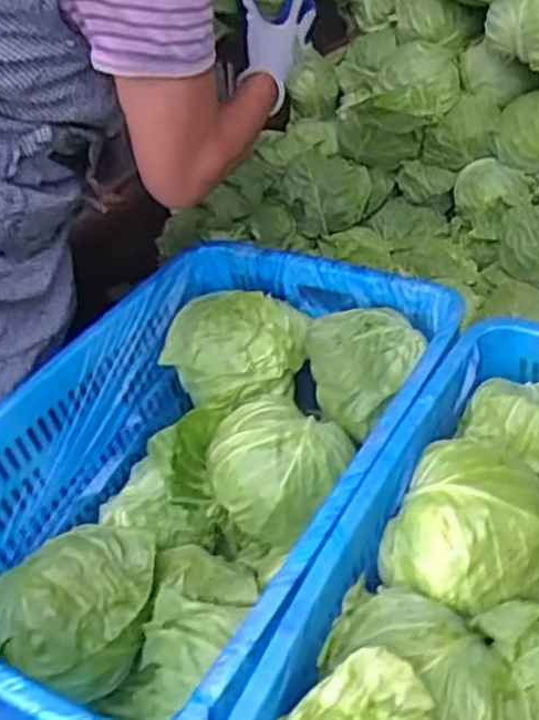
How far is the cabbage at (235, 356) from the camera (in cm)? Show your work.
Edges: (159, 356), (306, 356)
Real span ≈ 19.5 cm
Span in the image = 306 - 159 = 147 px
Focal length ≈ 770 px
Distance from the camera = focal length × real span / span in the image = 770 × 19.5 / 147 = 102.1 cm
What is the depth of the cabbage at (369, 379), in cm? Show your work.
Edges: (398, 312), (323, 417)
Real span ≈ 15.5 cm
Span in the image = √((398 - 323)² + (417 - 312)²) = 129 px
Distance from the camera = focal length × real span / span in the image = 770 × 15.5 / 129 = 92.5 cm
